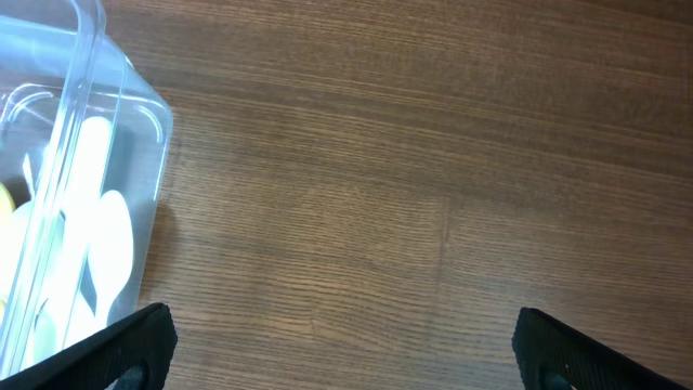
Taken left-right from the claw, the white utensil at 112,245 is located 13.2 cm to the left.
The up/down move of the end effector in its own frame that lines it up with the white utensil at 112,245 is 3.8 cm down.
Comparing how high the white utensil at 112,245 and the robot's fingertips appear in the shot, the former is higher.
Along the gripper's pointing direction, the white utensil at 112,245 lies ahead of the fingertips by 9.6 cm.
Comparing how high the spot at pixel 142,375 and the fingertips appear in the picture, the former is lower.
